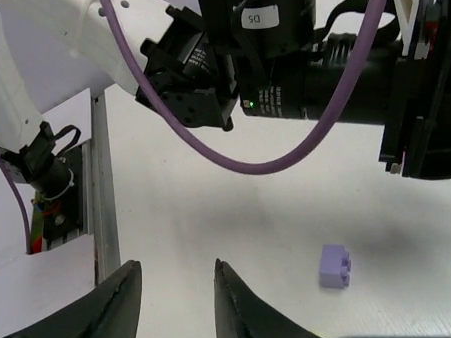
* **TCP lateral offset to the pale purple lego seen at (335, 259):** right 13.8 cm
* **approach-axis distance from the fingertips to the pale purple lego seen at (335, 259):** 12.7 cm
